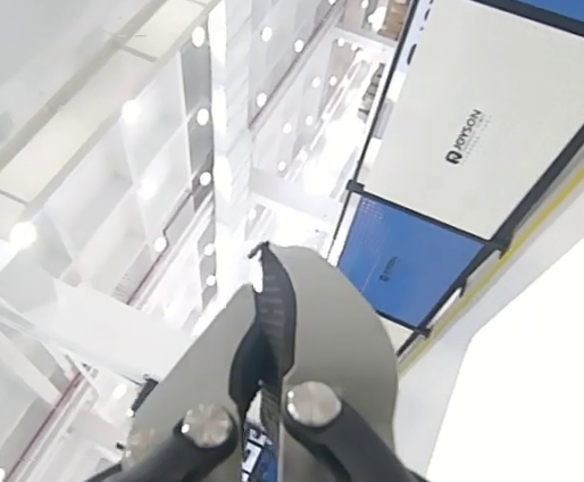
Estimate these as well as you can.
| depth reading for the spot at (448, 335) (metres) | 3.43 |
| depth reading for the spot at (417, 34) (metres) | 2.52 |
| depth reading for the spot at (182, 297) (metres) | 9.33 |
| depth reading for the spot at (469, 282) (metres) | 3.50 |
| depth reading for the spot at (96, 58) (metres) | 7.54 |
